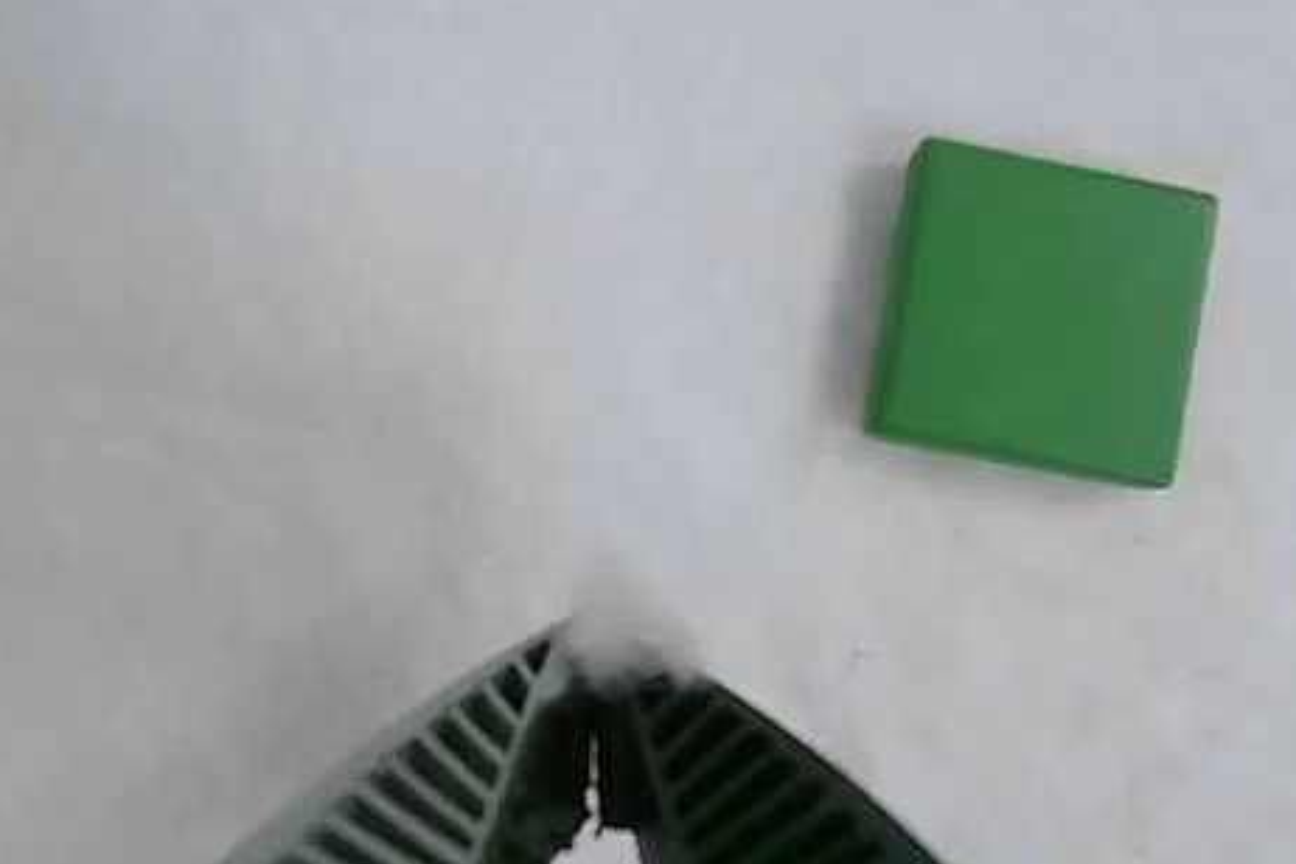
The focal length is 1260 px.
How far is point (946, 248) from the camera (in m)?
0.144
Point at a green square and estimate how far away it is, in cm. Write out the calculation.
Pixel: (1047, 312)
Opposite edges: (887, 285), (1197, 342)
Apparent span = sqrt((1197 - 887)**2 + (342 - 285)**2) = 315 px
Physical span ~ 3.5 cm
Depth = focal length * physical span / apparent span = 1260 * 3.5 / 315 = 14.0 cm
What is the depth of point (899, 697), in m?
0.151
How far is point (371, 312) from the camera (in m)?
0.153
